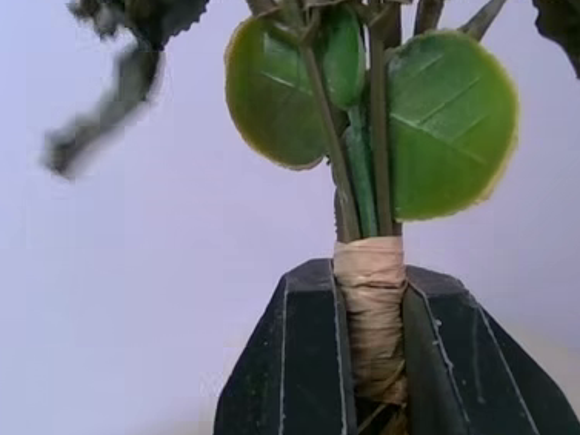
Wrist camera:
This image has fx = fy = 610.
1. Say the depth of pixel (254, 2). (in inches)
4.0
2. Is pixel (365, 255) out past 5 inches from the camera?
No.
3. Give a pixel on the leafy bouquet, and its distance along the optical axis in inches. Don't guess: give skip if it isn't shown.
(368, 102), 3.7 inches
